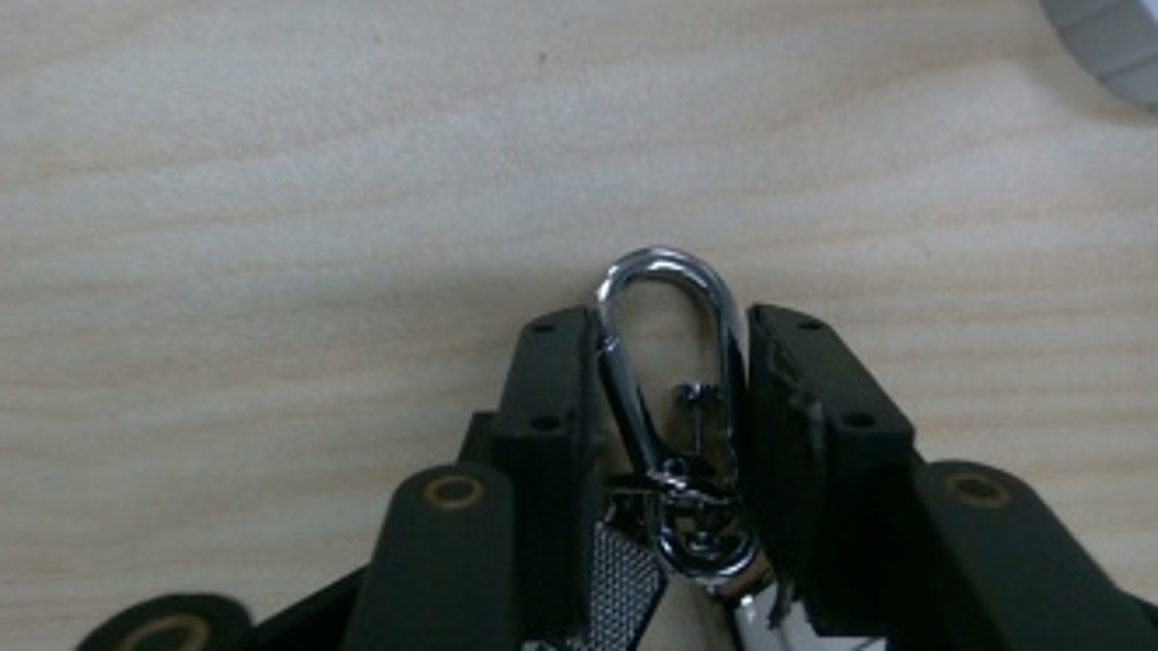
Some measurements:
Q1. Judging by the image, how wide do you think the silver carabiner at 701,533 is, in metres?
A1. 0.015 m

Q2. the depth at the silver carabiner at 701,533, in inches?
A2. 3.8 in

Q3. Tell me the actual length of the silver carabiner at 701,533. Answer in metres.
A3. 0.046 m

